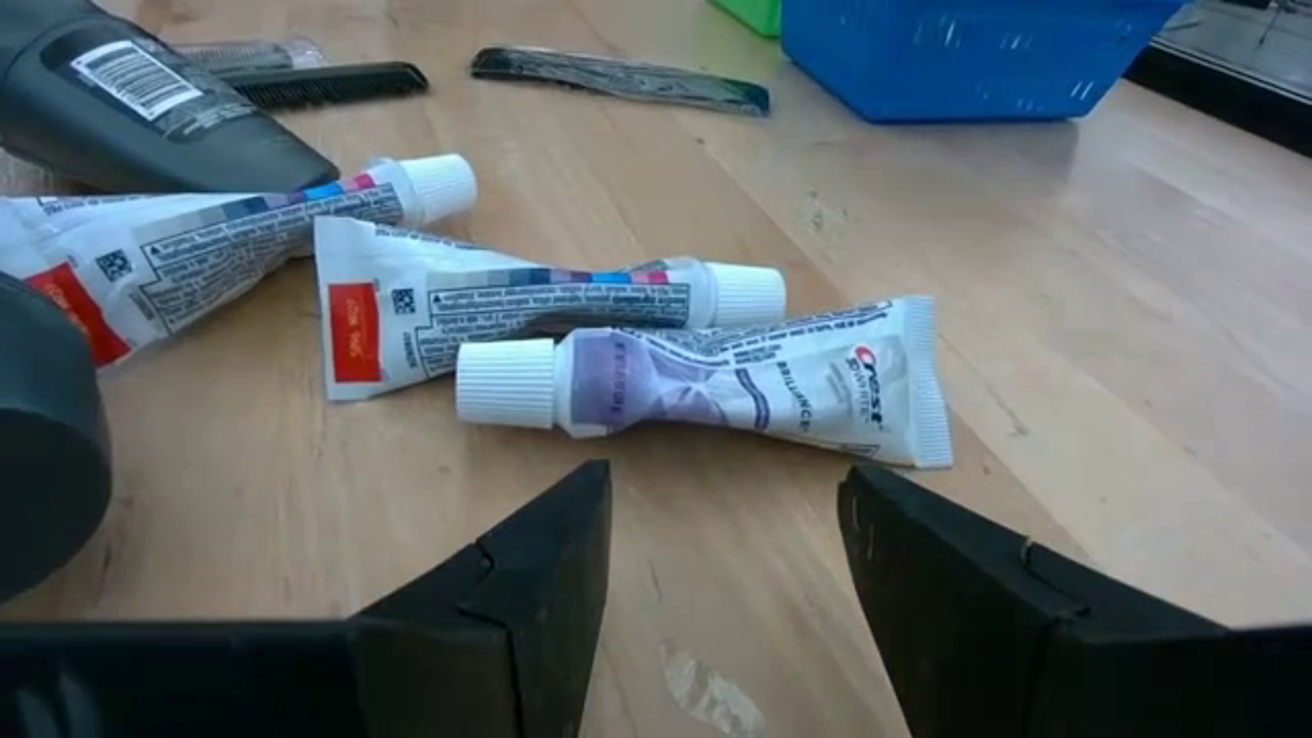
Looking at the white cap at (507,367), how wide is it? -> about 1.8cm
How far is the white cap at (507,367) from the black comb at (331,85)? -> about 18.9cm
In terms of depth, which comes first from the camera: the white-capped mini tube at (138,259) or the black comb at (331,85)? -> the white-capped mini tube
